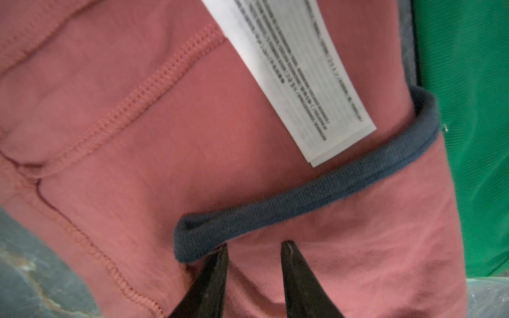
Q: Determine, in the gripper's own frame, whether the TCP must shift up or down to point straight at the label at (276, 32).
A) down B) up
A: B) up
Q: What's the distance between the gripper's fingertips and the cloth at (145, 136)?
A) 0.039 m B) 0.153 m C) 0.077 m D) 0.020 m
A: C) 0.077 m
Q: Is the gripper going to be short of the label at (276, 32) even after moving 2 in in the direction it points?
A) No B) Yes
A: A) No
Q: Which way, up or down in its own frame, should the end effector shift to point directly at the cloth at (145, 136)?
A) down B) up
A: B) up
